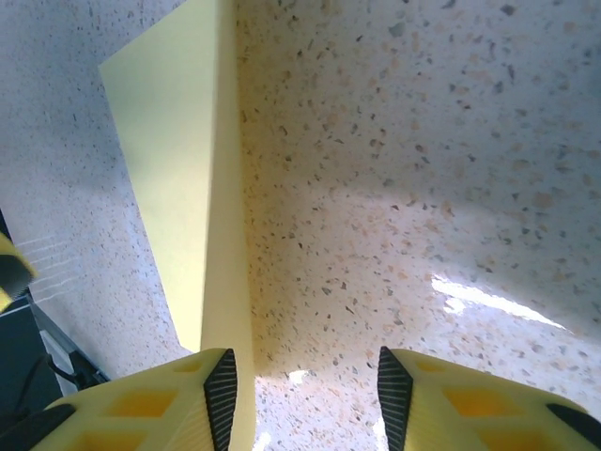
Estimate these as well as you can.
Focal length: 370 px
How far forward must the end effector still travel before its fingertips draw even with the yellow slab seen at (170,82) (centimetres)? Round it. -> approx. 12 centimeters
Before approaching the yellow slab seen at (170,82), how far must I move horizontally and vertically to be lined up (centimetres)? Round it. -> left: 7 centimeters; up: 6 centimeters
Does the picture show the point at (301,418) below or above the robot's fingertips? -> below
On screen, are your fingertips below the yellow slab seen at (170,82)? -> yes
